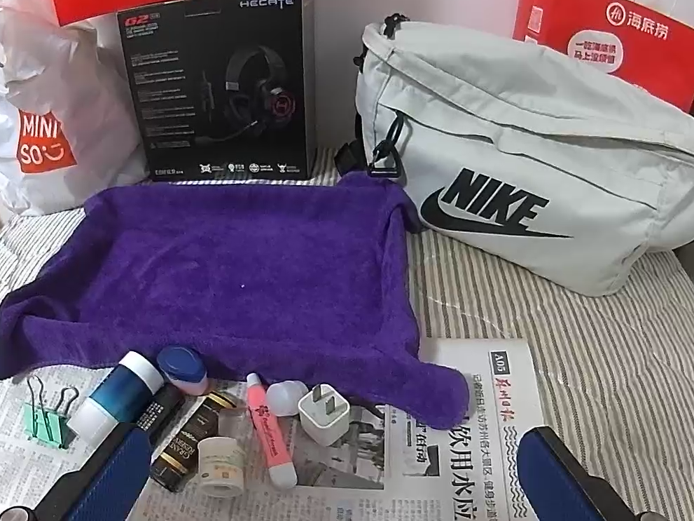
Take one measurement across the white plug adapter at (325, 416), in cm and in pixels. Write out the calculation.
Physical size ≈ 3.6 cm
Opposite edges: (304, 395), (344, 434)
Size in the image = sqrt((344 - 304)^2 + (434 - 395)^2) = 56 px
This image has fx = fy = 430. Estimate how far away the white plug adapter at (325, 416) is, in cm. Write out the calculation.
Distance from the camera = focal length * physical size / size in the image = 430 * 3.6 / 56 = 27.6 cm
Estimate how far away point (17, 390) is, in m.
0.294
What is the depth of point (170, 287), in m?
0.371
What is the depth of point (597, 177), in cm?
30.1
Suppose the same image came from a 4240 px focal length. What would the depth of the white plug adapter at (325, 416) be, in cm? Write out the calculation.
Distance from the camera = focal length * physical size / size in the image = 4240 * 3.6 / 56 = 272.6 cm
